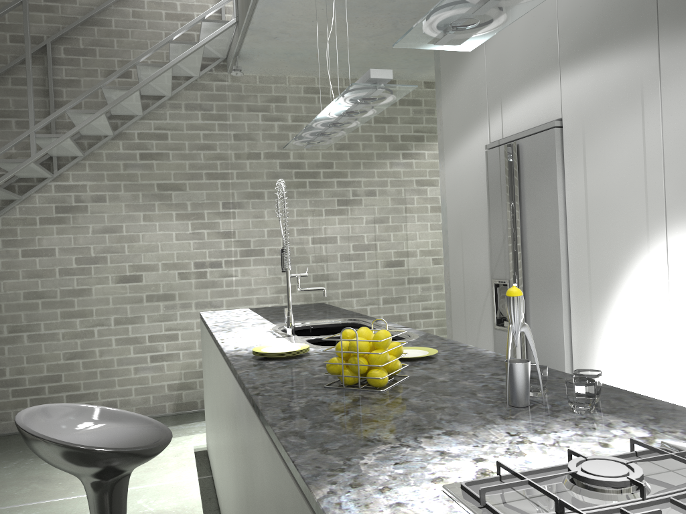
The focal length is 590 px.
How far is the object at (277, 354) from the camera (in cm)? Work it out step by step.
Edge pixels: (252, 350), (307, 352)
Actual size ≈ 20.9 cm
Apparent size = sqrt((307 - 252)^2 + (352 - 350)^2) = 55 px
Distance = focal length * actual size / apparent size = 590 * 20.9 / 55 = 224.2 cm
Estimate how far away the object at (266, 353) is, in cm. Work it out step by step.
Edge pixels: (252, 350), (309, 350)
Actual size ≈ 21.7 cm
Apparent size = 309 - 252 = 57 px
Distance = focal length * actual size / apparent size = 590 * 21.7 / 57 = 224.6 cm
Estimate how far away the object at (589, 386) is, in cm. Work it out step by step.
Edge pixels: (585, 368), (585, 400)
Actual size ≈ 7.6 cm
Apparent size = 400 - 368 = 32 px
Distance = focal length * actual size / apparent size = 590 * 7.6 / 32 = 140.1 cm
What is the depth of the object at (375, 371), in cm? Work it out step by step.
Edge pixels: (367, 373), (387, 372)
Actual size ≈ 5.9 cm
Apparent size = sqrt((387 - 367)^2 + (373 - 372)^2) = 20 px
Distance = focal length * actual size / apparent size = 590 * 5.9 / 20 = 174.1 cm
